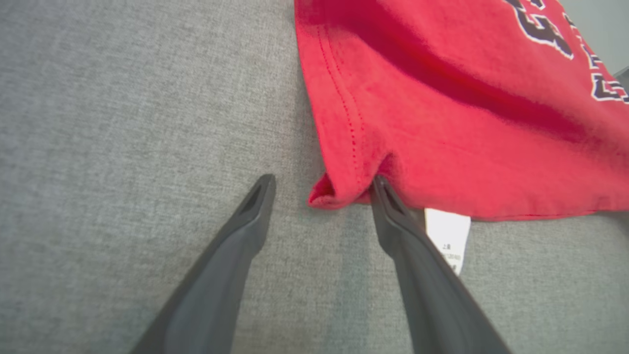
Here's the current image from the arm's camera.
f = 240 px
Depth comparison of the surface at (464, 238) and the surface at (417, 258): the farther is the surface at (464, 238).
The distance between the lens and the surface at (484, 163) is 132 millimetres.
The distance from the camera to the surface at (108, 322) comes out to 68 millimetres.
